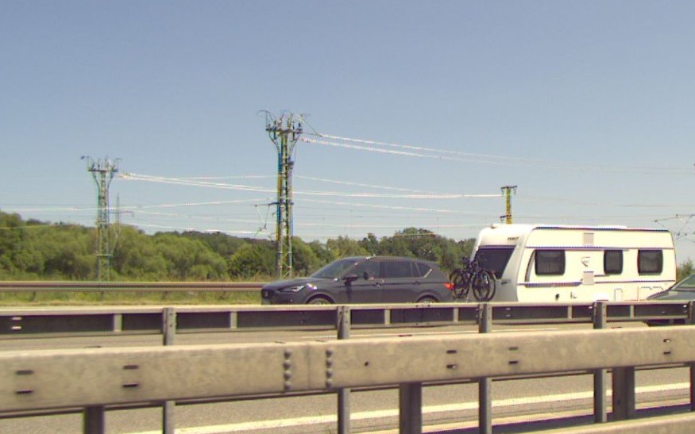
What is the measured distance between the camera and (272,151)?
173 ft

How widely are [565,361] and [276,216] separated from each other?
49.6 meters

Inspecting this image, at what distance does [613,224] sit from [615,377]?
710 inches

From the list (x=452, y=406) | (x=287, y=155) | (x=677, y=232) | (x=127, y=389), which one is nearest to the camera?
(x=127, y=389)

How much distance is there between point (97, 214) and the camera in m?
72.2

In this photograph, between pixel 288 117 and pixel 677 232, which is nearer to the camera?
pixel 677 232

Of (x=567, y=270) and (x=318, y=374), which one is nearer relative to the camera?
(x=318, y=374)

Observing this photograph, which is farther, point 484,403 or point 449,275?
point 449,275

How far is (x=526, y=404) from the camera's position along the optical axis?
327 inches

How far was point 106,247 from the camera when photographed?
235 feet

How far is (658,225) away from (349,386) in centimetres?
2061

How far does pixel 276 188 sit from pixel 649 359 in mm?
49663

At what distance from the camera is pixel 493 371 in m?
3.45

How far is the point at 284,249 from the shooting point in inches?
2097

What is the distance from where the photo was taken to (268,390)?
9.83 ft

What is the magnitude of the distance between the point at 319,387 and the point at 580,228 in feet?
60.6

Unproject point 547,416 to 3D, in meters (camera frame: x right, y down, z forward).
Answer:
(1.98, 1.90, 7.53)

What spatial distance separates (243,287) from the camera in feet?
103

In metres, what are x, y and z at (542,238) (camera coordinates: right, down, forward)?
(5.28, 0.55, 20.75)

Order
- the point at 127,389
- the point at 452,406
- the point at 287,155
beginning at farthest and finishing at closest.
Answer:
the point at 287,155
the point at 452,406
the point at 127,389

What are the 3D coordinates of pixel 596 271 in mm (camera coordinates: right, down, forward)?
(6733, 1429, 20699)

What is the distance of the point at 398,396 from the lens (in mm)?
3420

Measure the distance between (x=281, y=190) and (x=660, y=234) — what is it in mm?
34003
